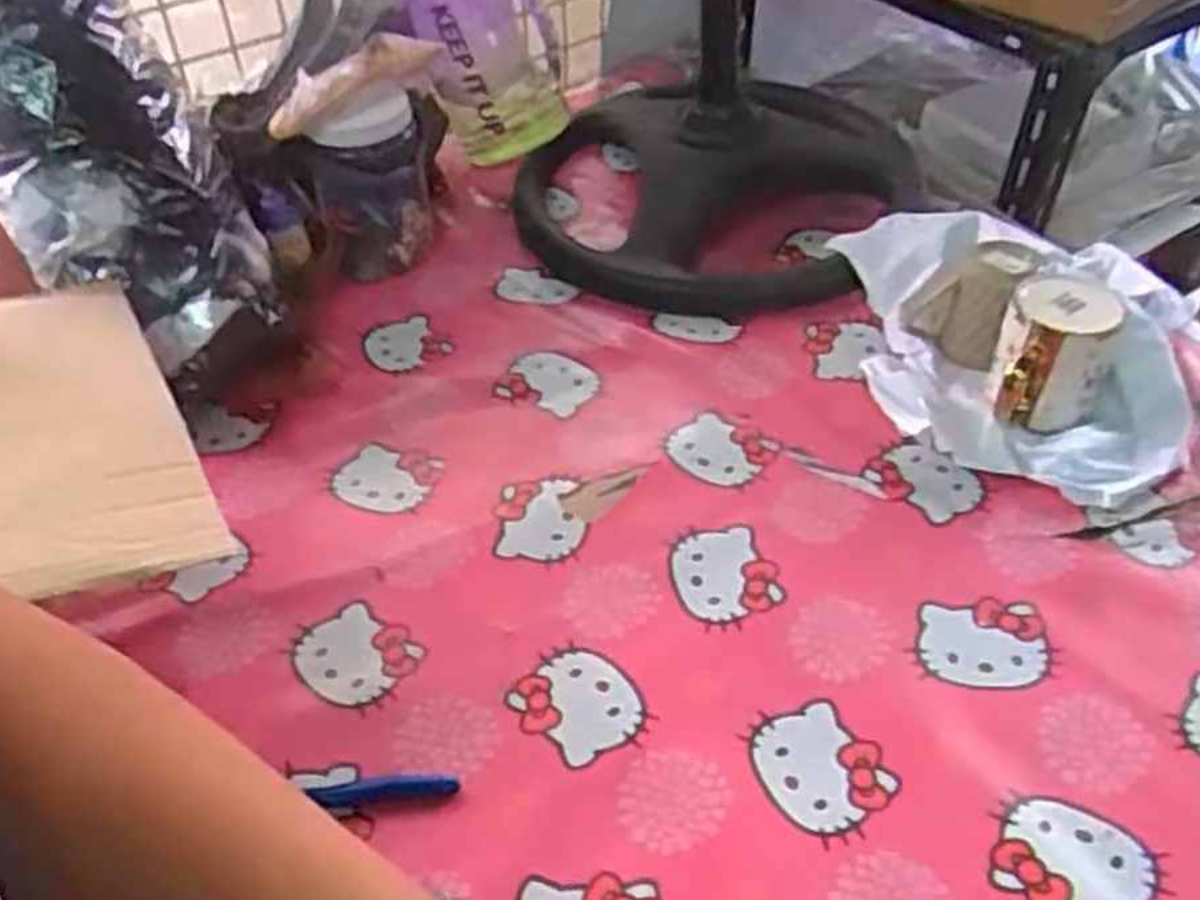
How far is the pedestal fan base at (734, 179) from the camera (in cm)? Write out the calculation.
Opposite edges: (511, 210), (924, 189)
Actual size ≈ 40.4 cm
Size in pixels = sqrt((924 - 511)^2 + (210 - 189)^2) = 414 px
Focal length ≈ 1060 px
Distance from the camera = focal length * actual size / size in pixels = 1060 * 40.4 / 414 = 103.4 cm
